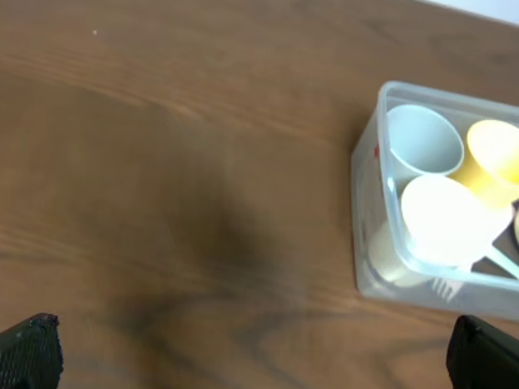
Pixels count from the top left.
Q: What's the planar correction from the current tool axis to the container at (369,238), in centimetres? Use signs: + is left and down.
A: (-9.8, 11.1)
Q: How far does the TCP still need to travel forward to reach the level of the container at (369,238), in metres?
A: 0.223
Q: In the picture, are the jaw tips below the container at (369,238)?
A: yes
